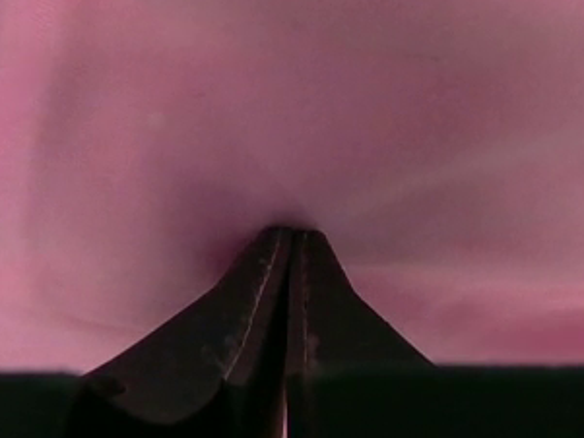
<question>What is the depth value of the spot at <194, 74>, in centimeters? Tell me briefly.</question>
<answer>Around 13.2 centimetres.</answer>
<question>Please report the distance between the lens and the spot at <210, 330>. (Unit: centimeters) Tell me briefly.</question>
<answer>The depth is 9.5 centimetres.</answer>
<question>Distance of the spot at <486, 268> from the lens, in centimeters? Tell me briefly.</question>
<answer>Around 15.5 centimetres.</answer>
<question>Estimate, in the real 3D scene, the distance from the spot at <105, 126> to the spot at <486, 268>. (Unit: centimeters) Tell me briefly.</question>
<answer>Around 8.0 centimetres, point to point.</answer>
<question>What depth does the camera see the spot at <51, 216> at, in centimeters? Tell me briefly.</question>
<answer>The camera is 14.5 centimetres from the spot at <51, 216>.</answer>
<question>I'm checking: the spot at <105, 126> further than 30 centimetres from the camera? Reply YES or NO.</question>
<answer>NO</answer>
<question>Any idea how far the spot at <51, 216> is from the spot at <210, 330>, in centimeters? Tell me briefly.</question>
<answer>Looks like 6.3 centimetres.</answer>
